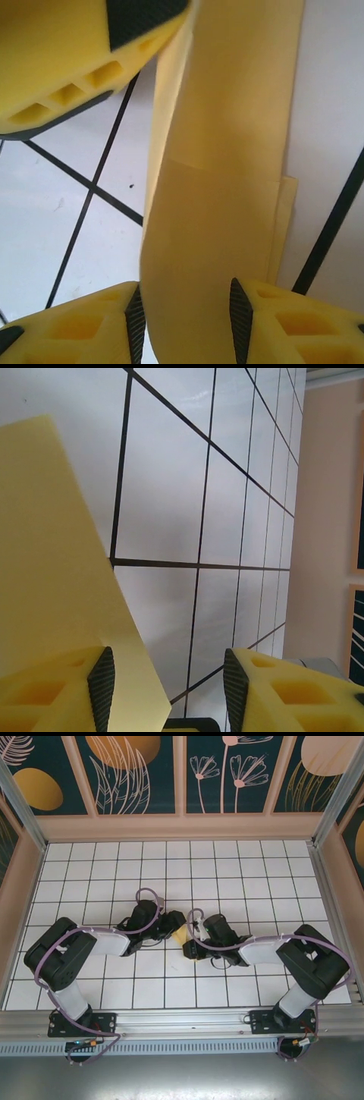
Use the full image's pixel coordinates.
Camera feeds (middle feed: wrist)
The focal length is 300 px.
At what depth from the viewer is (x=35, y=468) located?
94 mm

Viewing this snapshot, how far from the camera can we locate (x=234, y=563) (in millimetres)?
313

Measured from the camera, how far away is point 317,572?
62.3 centimetres

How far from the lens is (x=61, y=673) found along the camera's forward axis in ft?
0.236

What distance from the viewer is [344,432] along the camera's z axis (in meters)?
0.626

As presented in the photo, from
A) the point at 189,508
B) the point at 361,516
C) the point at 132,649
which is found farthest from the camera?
the point at 361,516

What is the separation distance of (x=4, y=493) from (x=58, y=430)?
0.144 ft

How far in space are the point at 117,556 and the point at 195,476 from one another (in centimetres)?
10.2

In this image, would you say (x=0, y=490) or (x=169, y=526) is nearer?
(x=0, y=490)

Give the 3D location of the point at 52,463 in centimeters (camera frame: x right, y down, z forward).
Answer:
(-4.3, -2.9, 9.8)

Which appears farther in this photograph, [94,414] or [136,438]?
[136,438]

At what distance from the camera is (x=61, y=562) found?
0.324 ft

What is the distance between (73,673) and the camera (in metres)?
0.072

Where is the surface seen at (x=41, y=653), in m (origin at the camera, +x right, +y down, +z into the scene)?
(-0.046, 0.034, 0.096)

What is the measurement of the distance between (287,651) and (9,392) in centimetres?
65.9

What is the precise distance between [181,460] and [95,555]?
123 mm

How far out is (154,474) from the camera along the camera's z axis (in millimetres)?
180
